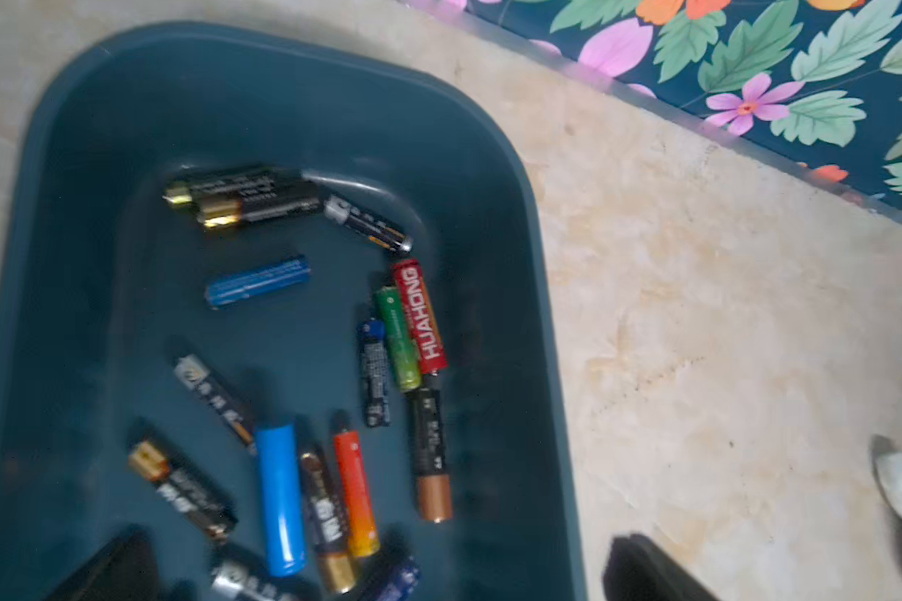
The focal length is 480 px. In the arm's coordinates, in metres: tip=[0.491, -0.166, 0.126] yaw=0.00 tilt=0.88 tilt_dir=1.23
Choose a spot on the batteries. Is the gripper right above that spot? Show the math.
Batteries: at (280, 496)
Where the gripper would land: (300, 514)
Offset right in the picture ~ -0.008 m
Offset up in the picture ~ 0.006 m
Picture right, in the arm's axes = (cos(yaw), sin(yaw)) = (cos(0.00), sin(0.00)) = (1.000, 0.000)
Picture up, in the arm's axes = (-sin(yaw), cos(yaw)) = (0.000, 1.000)
Move = offset right * picture right + offset up * picture up = -0.008 * (1.000, 0.000) + 0.006 * (0.000, 1.000) = (-0.008, 0.006) m
New position = tip + move = (0.491, -0.166) + (-0.008, 0.006) = (0.483, -0.160) m
Length of the move = sqrt((-0.008)**2 + 0.006**2) = 0.010 m
Lined up (within 0.02 m)? 0.010 < 0.02, so yes
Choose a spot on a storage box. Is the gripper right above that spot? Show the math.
Storage box: at (56, 239)
Where the gripper would land: (300, 514)
Offset right in the picture ~ -0.085 m
Offset up in the picture ~ 0.076 m
Picture right, in the arm's axes = (cos(yaw), sin(yaw)) = (cos(0.00), sin(0.00)) = (1.000, 0.000)
Picture up, in the arm's axes = (-sin(yaw), cos(yaw)) = (0.000, 1.000)
Move = offset right * picture right + offset up * picture up = -0.085 * (1.000, 0.000) + 0.076 * (0.000, 1.000) = (-0.085, 0.076) m
New position = tip + move = (0.491, -0.166) + (-0.085, 0.076) = (0.406, -0.090) m
Length of the move = sqrt((-0.085)**2 + 0.076**2) = 0.114 m
Lined up (within 0.02 m)? 0.114 >= 0.02, so no
